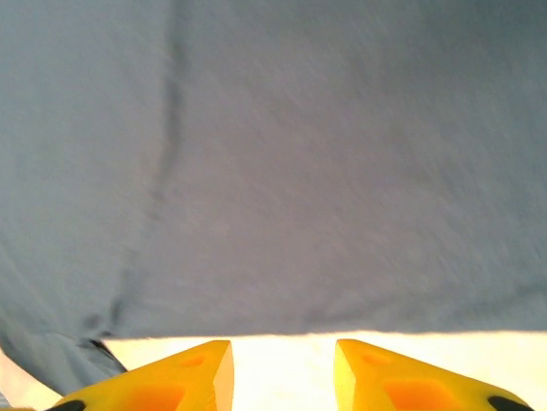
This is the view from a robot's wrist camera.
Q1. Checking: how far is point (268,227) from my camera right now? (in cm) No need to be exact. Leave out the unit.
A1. 20

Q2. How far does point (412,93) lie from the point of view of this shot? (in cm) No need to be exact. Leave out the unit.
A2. 14

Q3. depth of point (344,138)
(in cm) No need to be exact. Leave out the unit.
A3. 16

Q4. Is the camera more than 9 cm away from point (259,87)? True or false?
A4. True

